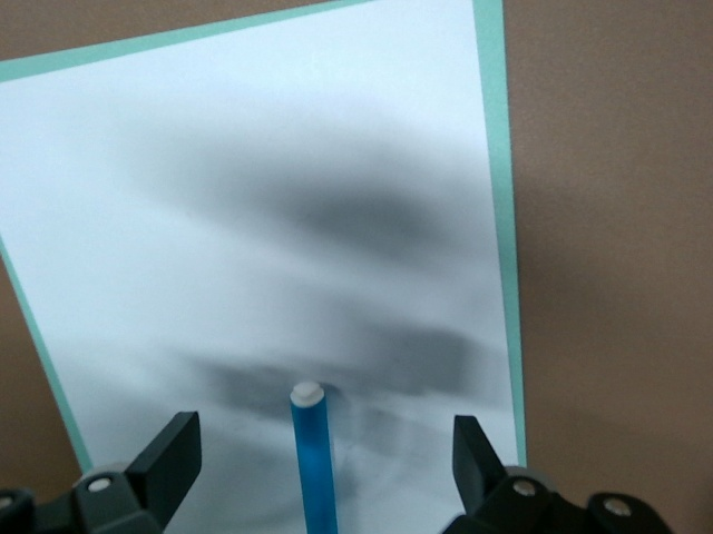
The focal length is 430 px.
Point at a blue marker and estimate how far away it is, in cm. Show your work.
Position in the image: (313, 467)
Edges: (297, 460), (330, 457)
Span in pixels = √((330 - 297)² + (460 - 457)²) = 33 px
Actual span ≈ 1.5 cm
Depth = focal length × actual span / span in pixels = 430 × 1.5 / 33 = 19.5 cm
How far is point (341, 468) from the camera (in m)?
0.211
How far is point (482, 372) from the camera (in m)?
0.194
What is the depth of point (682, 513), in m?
0.210
